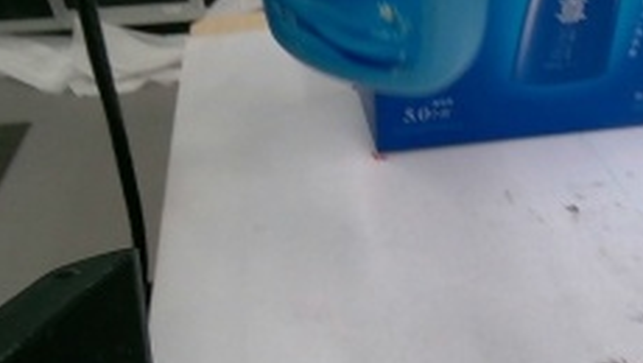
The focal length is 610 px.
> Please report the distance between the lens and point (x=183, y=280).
Around 0.353 m.
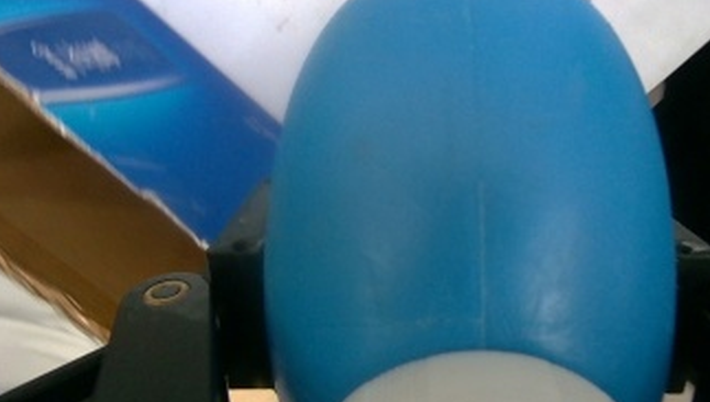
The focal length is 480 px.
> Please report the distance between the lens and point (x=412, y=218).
Around 0.063 m.
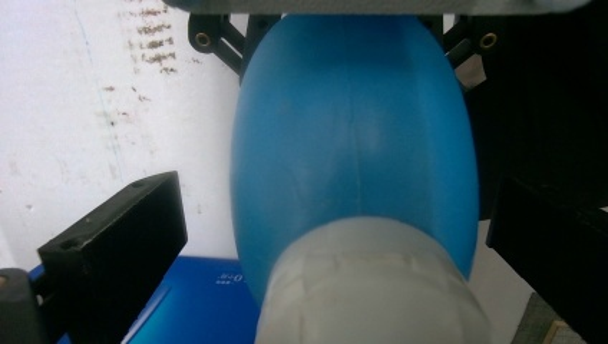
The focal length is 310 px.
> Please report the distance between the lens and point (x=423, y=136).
Around 0.068 m.
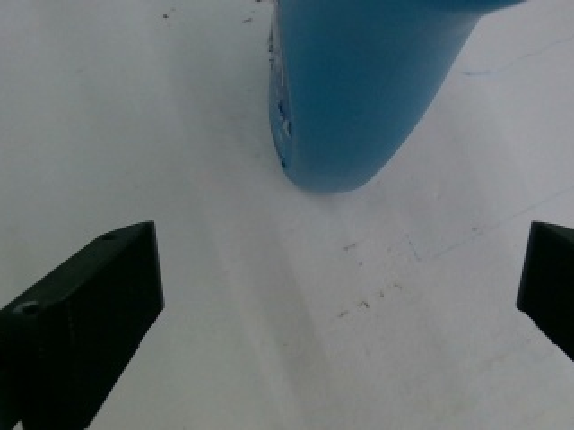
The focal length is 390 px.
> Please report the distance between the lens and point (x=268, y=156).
Around 0.190 m.
